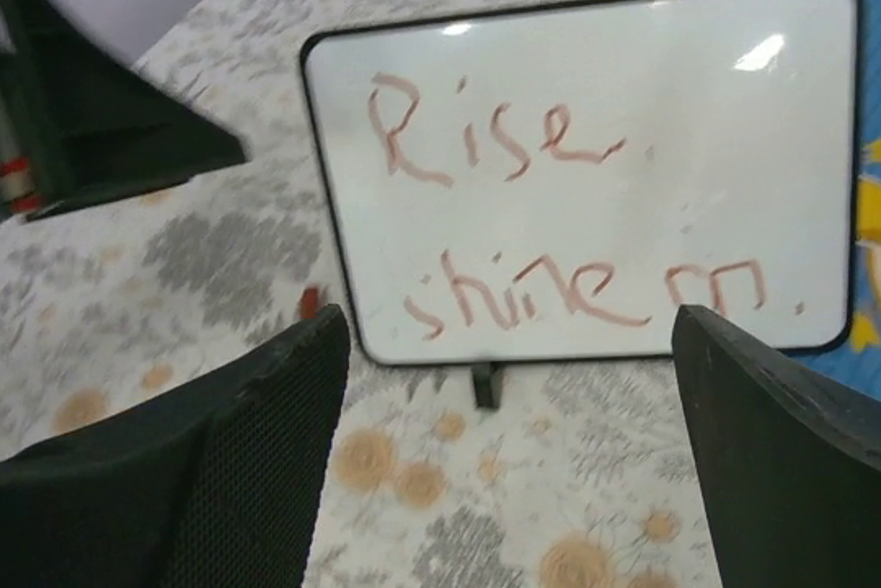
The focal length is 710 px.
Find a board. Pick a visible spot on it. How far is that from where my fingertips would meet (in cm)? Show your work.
Where the fingertips would meet: at (513, 322), depth ≈ 14.9 cm
Board: at (589, 152), depth ≈ 38.6 cm
Ahead = object depth − fingertip depth = 38.6 − 14.9 = 23.7 cm
Right of the fingertips ≈ 4.0 cm
Down from the fingertips ≈ -6.3 cm
Total distance = √(ahead² + right² + down²) = √(23.7² + 4.0² + (-6.3)²) = 24.8 cm
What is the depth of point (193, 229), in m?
0.58
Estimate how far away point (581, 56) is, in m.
0.37
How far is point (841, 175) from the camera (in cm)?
37.2
